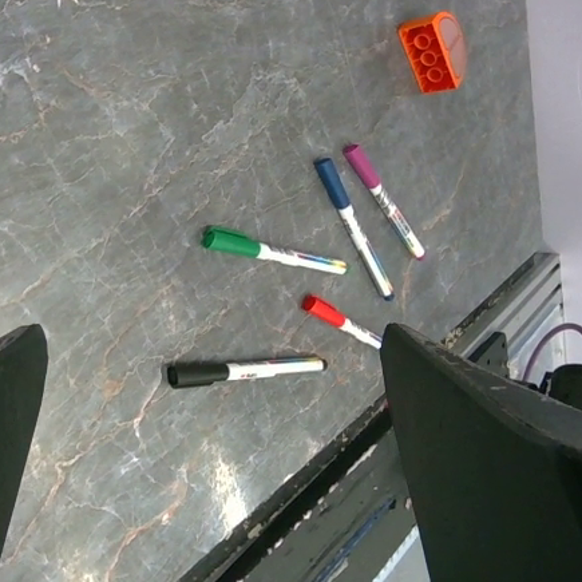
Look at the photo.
### How far do the fingertips need to slide left or right to match up with the red marker seen at 316,307?
Right by 2.7 in

### How far in front of the tool tip does the red marker seen at 316,307 sit along the tool axis, ignoring sideways offset?
~6.1 in

